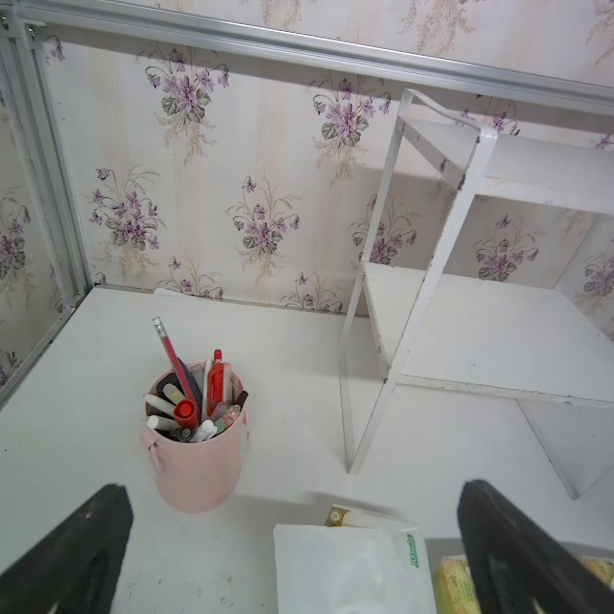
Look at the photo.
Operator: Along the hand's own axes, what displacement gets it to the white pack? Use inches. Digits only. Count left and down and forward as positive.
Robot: -1.7, +9.1, +4.0
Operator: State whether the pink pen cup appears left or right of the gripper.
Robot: left
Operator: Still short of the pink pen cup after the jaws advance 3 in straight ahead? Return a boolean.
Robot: true
